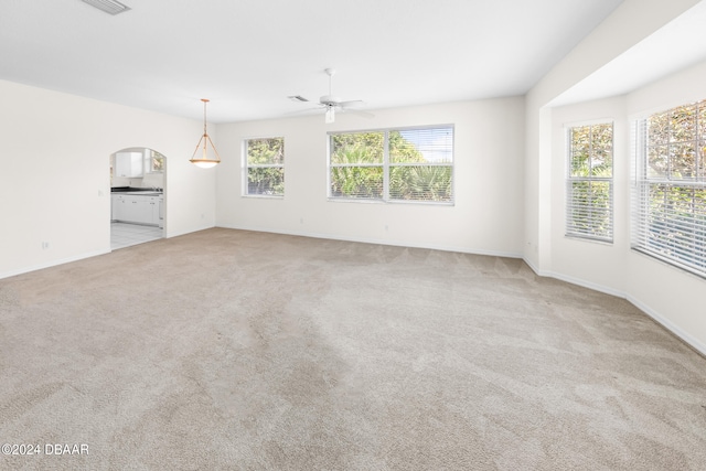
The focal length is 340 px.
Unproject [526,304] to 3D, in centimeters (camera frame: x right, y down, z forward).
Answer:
(185, 74, 362)

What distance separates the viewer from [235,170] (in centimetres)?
843

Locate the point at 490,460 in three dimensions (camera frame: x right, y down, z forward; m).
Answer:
(0.64, 1.05, 1.59)

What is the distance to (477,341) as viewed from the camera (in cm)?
280

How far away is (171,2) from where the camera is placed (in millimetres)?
2656

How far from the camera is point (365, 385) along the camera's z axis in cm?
219

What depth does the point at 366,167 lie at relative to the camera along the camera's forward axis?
278 inches

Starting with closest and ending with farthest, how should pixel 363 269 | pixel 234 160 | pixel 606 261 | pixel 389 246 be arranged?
1. pixel 606 261
2. pixel 363 269
3. pixel 389 246
4. pixel 234 160

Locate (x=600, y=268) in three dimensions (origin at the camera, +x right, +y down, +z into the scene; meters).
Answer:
(2.97, 0.40, 4.09)

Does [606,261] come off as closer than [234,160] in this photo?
Yes

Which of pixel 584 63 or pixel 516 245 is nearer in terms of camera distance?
pixel 584 63

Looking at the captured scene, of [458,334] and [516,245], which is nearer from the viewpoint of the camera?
[458,334]

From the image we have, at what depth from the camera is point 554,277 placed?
15.2 feet

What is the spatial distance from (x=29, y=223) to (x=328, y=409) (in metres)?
5.60

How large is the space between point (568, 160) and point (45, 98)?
24.5 ft

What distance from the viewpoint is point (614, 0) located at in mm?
2615

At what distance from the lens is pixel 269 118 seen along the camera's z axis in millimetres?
7723

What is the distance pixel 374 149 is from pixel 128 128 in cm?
468

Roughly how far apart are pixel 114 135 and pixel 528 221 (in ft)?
23.9

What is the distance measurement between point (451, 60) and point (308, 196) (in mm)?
4407

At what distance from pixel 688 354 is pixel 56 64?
22.6ft

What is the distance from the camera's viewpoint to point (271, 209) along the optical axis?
812 centimetres

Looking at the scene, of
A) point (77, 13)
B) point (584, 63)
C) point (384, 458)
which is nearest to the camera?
point (384, 458)
